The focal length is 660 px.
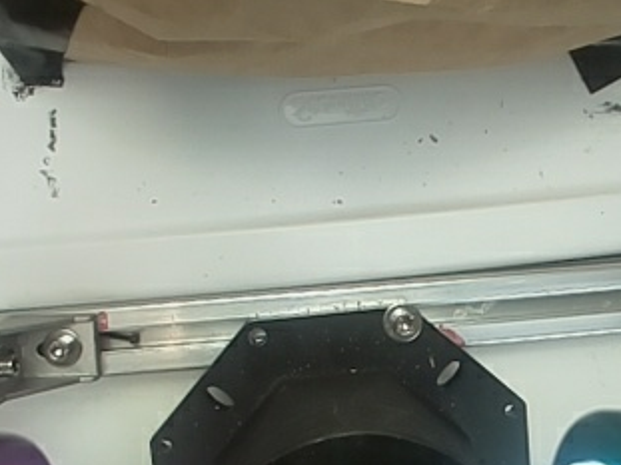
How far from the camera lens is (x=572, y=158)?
0.267 meters

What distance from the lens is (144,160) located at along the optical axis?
0.860 feet

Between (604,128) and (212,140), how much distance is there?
15.8cm

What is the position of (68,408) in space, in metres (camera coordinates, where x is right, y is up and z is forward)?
(-0.096, -0.070, 0.257)

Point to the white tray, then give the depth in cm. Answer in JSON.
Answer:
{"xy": [338, 186], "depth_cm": 26.4}

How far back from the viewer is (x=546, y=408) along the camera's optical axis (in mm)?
262

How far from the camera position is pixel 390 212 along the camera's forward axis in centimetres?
26.5

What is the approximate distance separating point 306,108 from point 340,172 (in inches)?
1.14

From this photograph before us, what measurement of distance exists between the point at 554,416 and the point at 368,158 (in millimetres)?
126

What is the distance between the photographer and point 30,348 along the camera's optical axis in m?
0.247

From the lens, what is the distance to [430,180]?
0.870 feet

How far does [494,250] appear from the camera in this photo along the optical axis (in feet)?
0.866

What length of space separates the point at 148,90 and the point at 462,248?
14.0 centimetres

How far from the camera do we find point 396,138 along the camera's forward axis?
10.46 inches

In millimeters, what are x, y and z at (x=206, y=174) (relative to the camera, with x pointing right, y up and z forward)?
(-41, 23, 263)
